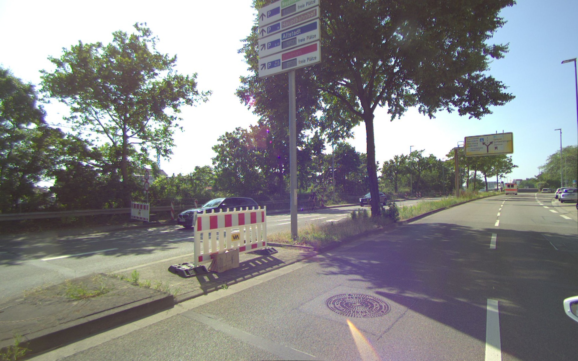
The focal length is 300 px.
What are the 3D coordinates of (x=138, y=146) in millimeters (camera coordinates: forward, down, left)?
(21648, -2532, 11187)

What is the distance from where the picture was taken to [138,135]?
20824 millimetres

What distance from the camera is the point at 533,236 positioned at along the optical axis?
9.41 meters

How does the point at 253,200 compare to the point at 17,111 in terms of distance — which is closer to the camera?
the point at 253,200

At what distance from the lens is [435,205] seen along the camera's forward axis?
69.2 ft

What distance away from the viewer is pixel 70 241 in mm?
10143

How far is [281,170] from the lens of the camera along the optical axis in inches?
1256

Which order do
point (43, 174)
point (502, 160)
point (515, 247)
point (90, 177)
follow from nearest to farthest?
1. point (515, 247)
2. point (90, 177)
3. point (43, 174)
4. point (502, 160)

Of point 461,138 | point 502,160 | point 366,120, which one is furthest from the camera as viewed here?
point 502,160

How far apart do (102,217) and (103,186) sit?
1.74m

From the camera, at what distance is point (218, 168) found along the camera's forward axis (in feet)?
96.3

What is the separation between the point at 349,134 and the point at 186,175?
1314cm

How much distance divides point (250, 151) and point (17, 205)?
1695 cm

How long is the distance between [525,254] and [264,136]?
25140mm

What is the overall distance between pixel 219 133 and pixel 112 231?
17.1 meters

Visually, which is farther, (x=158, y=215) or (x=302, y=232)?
(x=158, y=215)

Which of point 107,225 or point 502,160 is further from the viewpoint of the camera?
point 502,160

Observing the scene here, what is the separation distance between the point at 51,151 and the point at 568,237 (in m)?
26.4

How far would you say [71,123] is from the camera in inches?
796

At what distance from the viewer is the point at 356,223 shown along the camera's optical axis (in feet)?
35.5

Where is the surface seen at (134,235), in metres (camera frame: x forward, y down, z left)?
(11.34, 1.93, 6.00)

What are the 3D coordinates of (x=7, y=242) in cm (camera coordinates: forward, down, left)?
(1048, 203, 1004)

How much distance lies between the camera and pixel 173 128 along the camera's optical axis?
77.9 ft
